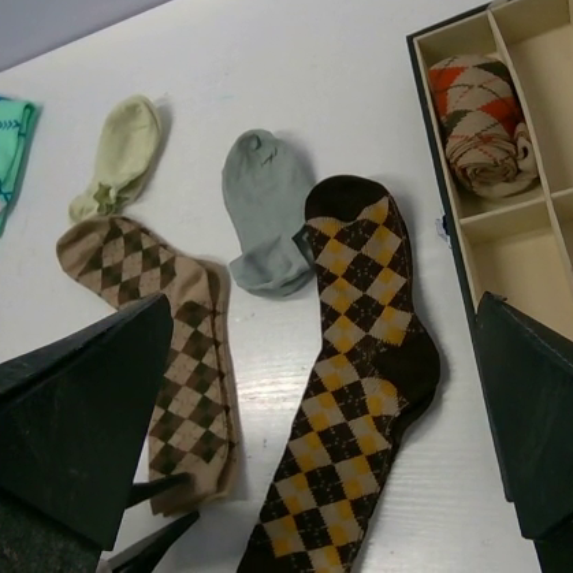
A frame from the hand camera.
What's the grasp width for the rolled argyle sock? Approx. 56 millimeters
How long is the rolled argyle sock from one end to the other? Approx. 106 millimeters
